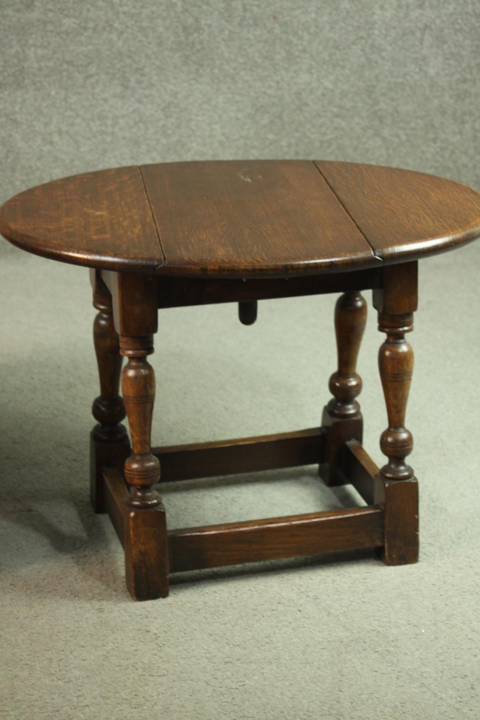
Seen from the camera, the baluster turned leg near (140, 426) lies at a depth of 1.96 m.
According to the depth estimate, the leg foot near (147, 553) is 1.99 m from the camera.
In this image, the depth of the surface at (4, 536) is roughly 2.16 m.
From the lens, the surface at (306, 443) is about 2.30 m away.
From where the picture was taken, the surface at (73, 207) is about 2.01 m away.
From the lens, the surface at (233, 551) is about 2.03 m away.
